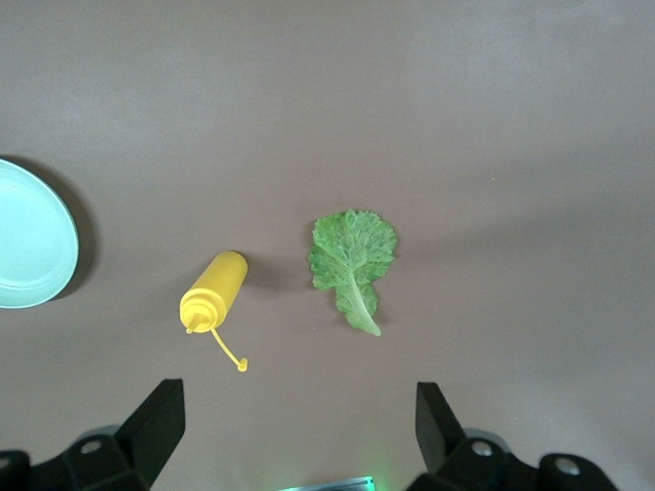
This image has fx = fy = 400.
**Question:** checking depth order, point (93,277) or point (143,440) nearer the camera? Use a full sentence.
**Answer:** Point (93,277) and point (143,440) differ in depth, and the closer of them is point (143,440).

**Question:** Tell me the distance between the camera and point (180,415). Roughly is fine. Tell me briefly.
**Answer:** The camera sees point (180,415) at a depth of 6 inches.

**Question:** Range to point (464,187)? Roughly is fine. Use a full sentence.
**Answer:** As far as I can tell, point (464,187) is 20 inches from the camera.

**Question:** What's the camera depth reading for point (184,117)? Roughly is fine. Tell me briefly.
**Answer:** The depth of point (184,117) is 19 inches.

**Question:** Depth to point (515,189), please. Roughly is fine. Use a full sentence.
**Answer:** In this image, the depth of point (515,189) is roughly 20 inches.

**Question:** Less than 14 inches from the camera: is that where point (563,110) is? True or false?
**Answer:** false

